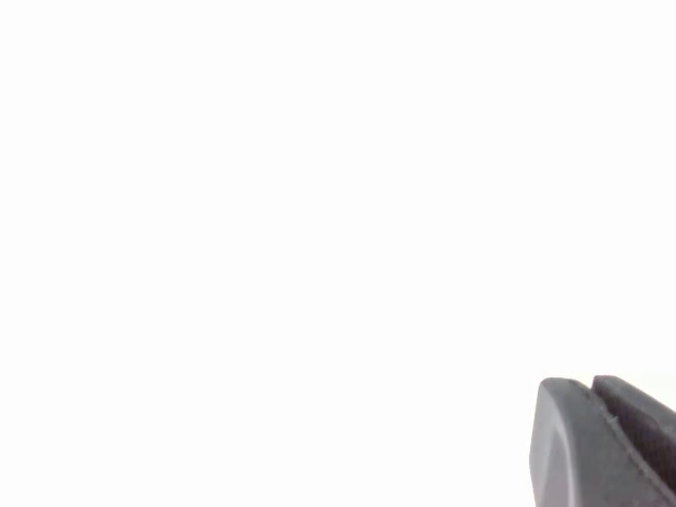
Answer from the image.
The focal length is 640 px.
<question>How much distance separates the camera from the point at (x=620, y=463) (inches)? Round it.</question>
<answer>Approximately 3 inches</answer>
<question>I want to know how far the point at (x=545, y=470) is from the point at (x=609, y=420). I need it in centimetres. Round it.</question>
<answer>Approximately 2 centimetres</answer>
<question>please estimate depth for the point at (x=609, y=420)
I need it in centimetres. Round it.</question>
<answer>Approximately 9 centimetres</answer>
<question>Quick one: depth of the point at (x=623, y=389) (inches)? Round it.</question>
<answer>Approximately 4 inches</answer>
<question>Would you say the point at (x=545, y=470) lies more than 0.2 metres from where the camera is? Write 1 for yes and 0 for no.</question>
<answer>0</answer>
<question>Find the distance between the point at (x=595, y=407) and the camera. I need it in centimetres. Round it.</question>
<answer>Approximately 10 centimetres</answer>
